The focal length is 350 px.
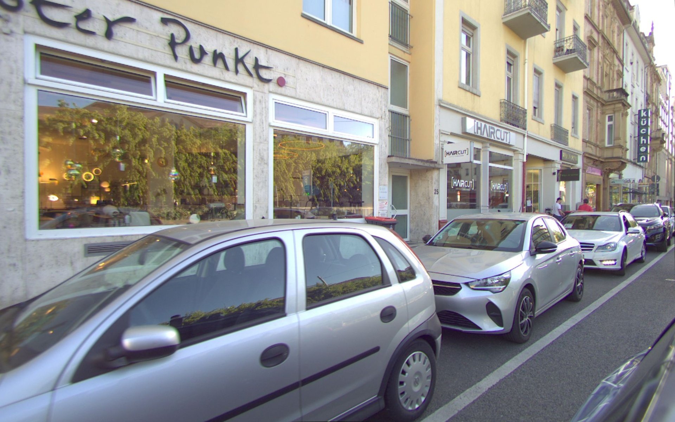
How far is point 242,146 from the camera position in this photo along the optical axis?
691 cm

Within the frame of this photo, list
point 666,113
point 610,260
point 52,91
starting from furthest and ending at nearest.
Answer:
point 666,113, point 610,260, point 52,91

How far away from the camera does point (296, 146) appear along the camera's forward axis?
388 inches

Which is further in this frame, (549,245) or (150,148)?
(150,148)

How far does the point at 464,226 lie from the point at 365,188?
370 cm

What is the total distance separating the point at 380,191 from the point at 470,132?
17.0ft

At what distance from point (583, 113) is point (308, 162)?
18.9 metres

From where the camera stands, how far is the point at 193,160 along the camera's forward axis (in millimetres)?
16503

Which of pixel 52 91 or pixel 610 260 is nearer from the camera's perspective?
pixel 52 91

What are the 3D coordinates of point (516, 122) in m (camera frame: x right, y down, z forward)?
(7.55, -3.36, 14.37)

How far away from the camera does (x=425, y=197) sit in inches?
431

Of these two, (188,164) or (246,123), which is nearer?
(246,123)

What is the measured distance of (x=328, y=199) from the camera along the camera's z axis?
1069cm

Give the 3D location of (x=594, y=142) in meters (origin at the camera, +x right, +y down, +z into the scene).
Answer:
(16.80, -3.96, 22.41)

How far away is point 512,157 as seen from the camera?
15263mm

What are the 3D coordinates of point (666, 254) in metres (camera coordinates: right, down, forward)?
(10.29, 1.41, 10.76)

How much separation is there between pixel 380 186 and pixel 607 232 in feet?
17.5

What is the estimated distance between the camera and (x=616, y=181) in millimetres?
26307

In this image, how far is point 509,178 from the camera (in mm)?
15121

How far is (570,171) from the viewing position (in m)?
18.0

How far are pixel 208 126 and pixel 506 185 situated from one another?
1175 cm

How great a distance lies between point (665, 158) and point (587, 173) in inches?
1510

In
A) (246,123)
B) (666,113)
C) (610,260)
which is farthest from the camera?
(666,113)
